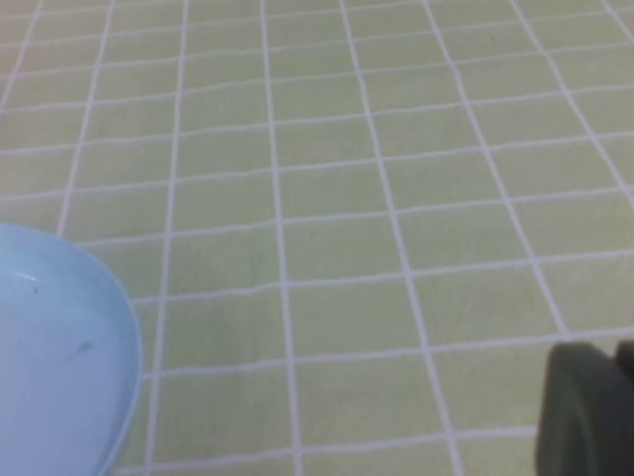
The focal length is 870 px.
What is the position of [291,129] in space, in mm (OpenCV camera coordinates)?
(-12, -53, 425)

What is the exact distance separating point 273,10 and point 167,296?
0.804 ft

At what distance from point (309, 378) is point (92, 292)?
90 millimetres

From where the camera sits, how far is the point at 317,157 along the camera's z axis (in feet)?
1.333

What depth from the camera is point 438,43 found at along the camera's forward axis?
48.2cm

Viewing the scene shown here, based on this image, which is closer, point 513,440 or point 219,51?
point 513,440

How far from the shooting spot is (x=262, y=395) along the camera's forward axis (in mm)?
299

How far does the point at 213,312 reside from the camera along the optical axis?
0.332m

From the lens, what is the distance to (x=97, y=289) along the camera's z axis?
1.075ft

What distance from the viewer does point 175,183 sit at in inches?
15.62

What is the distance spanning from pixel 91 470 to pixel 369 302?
118 millimetres

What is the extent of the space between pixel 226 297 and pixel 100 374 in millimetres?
57

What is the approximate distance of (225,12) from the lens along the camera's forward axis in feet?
1.726

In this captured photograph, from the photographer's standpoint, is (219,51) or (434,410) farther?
(219,51)

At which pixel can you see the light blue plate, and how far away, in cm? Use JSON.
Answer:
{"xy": [39, 361], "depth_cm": 31.5}

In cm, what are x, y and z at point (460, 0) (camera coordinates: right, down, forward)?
(8.3, -13.9, 51.9)

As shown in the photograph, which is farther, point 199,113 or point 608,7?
point 608,7

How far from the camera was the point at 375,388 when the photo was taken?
0.984 feet
